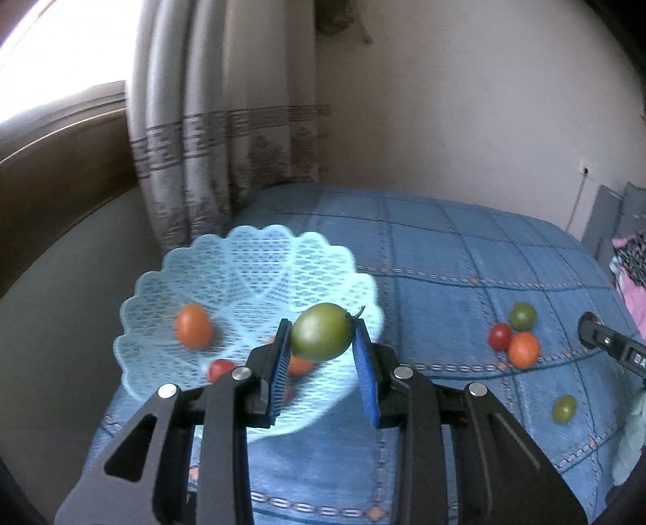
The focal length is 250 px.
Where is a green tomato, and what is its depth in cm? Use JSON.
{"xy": [322, 332], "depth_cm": 10.7}
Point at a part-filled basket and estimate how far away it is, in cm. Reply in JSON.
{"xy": [226, 275], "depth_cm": 25.8}
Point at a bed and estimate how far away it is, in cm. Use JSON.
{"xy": [444, 250], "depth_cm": 33.4}
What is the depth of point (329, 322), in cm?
10.9
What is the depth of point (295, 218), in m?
0.388
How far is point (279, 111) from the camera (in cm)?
48.1
